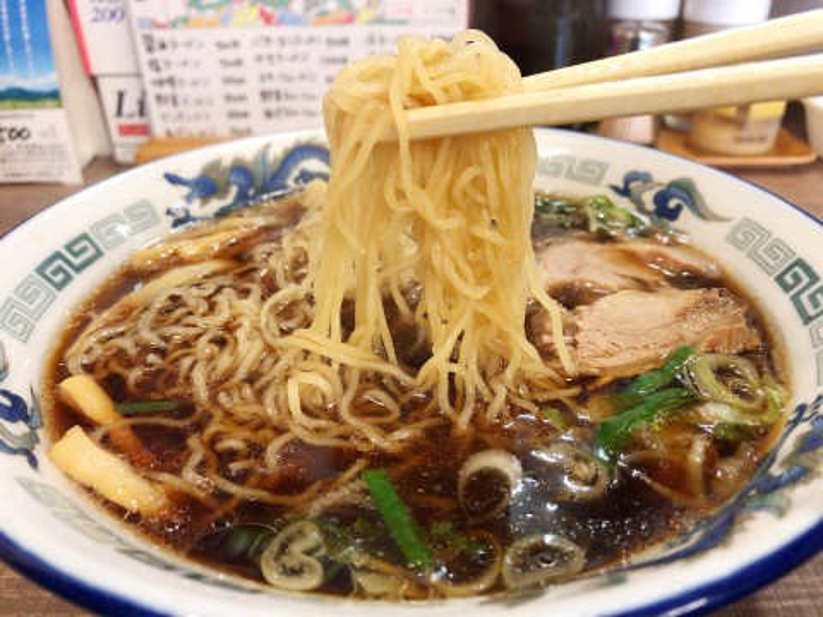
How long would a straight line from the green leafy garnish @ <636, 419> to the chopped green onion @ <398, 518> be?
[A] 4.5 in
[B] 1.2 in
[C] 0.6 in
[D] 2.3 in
[D]
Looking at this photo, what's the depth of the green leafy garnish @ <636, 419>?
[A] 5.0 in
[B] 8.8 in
[B]
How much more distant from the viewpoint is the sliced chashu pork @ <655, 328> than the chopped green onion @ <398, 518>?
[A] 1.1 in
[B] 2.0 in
[B]
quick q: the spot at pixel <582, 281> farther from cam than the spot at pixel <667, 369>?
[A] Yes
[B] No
[A]
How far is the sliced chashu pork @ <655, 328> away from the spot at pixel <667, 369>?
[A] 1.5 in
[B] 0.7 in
[B]
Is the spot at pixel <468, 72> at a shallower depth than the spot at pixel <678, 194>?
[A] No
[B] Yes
[B]
